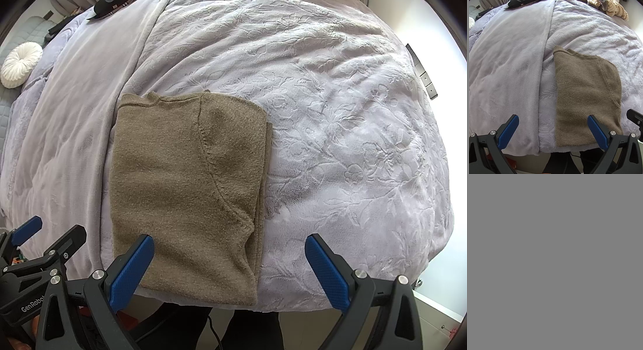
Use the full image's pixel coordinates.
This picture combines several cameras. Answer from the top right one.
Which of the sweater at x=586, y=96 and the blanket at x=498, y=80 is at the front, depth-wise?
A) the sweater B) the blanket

A)

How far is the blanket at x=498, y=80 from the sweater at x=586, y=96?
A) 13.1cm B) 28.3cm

B)

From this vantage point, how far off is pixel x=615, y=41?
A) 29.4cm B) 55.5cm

A)

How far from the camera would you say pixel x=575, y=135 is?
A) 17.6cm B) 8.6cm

A)

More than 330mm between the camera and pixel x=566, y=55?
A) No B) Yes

A)

